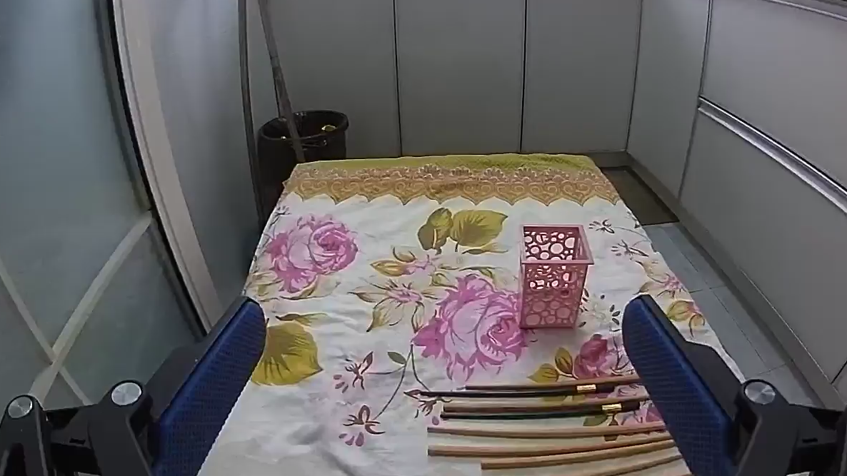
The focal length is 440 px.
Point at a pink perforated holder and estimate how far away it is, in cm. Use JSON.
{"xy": [555, 297], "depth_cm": 46.7}
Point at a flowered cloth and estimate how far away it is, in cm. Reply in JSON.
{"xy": [384, 290], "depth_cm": 55.6}
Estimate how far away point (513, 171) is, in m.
0.849
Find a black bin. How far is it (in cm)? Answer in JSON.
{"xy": [277, 152], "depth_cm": 111.5}
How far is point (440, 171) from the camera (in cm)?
84.2
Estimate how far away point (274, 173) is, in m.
1.165
